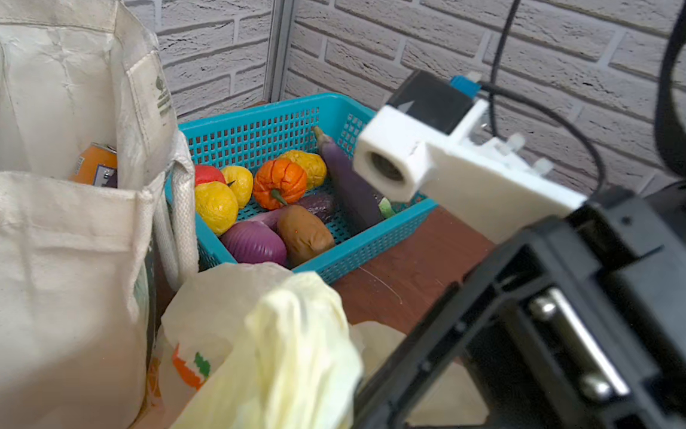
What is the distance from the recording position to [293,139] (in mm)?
623

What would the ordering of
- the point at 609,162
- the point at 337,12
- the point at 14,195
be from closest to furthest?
the point at 14,195 → the point at 609,162 → the point at 337,12

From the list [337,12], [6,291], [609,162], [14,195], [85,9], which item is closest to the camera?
[14,195]

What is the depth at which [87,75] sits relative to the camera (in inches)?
14.55

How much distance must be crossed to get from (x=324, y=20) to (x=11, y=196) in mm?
676

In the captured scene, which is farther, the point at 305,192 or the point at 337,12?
the point at 337,12

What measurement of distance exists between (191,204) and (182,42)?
46.6cm

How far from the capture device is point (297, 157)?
1.899 feet

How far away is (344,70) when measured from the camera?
764 mm

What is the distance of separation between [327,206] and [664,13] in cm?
45.3

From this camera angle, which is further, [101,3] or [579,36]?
[579,36]

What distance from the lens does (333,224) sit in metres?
0.570

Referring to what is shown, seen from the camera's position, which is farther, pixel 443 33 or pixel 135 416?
pixel 443 33

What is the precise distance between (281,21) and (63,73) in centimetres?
47.8

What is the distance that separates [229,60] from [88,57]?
36.9 cm

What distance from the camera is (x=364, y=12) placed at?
27.49 inches

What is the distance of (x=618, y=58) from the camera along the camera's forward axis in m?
0.570

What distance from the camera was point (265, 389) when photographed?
8.5 cm

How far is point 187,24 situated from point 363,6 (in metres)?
0.303

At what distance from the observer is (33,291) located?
0.641ft

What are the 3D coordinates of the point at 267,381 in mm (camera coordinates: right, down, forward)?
(-17, 32, 85)

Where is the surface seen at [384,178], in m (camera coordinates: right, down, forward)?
(0.017, -0.015, 0.183)

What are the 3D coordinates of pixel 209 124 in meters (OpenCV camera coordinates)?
(-0.181, -0.111, 0.510)
